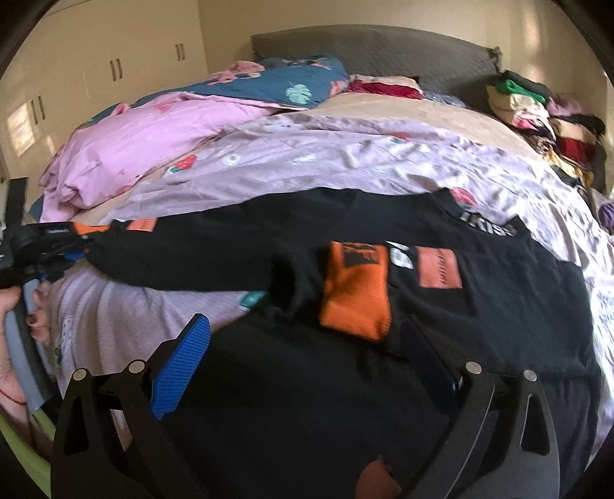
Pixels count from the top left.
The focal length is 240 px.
<question>Quick one: depth of the teal leaf-print pillow @ (x=284, y=85)? Measure in metres. Tell me briefly.</question>
<answer>0.77 m, roughly.</answer>
<question>distance camera the black long-sleeved sweatshirt @ (x=345, y=384)
Measure in metres. Tell me briefly.</question>
<answer>Maybe 0.13 m.</answer>
<question>Looking at this photo, what's the depth of the crumpled pink duvet @ (x=146, y=142)? Measure in metres. Tell me briefly.</question>
<answer>0.47 m.</answer>
<question>Is the spot at pixel (x=221, y=445) more than 0.2 m from where the picture was taken?</question>
<answer>Nope.</answer>
<question>Estimate depth: the spot at pixel (x=277, y=52). Measure in metres. Tell me briefly.</question>
<answer>Close to 1.51 m.</answer>
